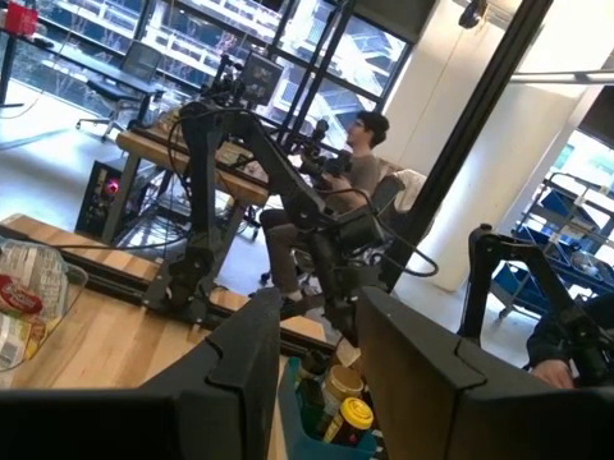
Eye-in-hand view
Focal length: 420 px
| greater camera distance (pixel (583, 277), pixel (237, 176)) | pixel (583, 277) |
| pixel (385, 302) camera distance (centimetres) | 10 |
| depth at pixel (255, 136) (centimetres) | 71 |
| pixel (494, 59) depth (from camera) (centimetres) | 71 |
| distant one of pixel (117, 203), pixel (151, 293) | pixel (117, 203) |
